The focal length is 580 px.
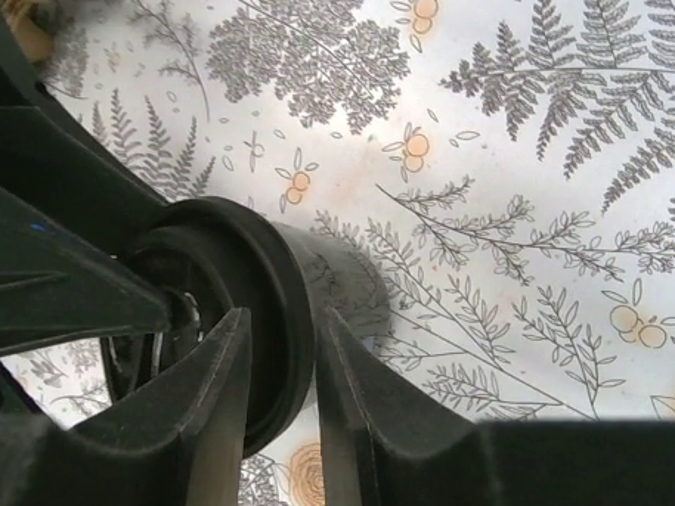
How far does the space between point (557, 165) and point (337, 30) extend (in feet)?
0.40

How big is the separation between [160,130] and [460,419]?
11.64 inches

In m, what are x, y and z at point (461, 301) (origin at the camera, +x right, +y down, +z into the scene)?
(0.051, 0.020, 0.247)

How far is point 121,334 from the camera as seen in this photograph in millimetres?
183

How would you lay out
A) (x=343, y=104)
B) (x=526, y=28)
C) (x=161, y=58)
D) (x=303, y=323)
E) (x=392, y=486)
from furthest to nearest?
(x=161, y=58) > (x=343, y=104) > (x=526, y=28) > (x=303, y=323) > (x=392, y=486)

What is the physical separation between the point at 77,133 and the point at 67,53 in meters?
0.21

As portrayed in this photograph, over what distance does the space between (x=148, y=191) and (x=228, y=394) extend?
0.430ft

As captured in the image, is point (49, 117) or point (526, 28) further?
point (526, 28)

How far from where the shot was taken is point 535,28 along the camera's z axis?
233 mm

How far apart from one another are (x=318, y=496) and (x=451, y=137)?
0.587 feet

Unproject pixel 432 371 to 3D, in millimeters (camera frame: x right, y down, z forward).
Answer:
(40, 51, 254)

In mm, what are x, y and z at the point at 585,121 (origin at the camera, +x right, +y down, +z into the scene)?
(92, -49, 224)

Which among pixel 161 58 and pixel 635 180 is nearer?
pixel 635 180

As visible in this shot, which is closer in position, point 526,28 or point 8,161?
point 8,161

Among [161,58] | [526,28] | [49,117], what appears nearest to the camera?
[49,117]

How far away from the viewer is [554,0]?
0.23m

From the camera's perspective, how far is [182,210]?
0.19 meters

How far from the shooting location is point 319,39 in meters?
0.28

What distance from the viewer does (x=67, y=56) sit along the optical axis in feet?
1.24

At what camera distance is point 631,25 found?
0.22m

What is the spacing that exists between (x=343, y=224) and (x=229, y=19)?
0.13 meters

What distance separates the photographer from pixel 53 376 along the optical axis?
15.15 inches

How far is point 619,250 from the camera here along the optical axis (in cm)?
21.9
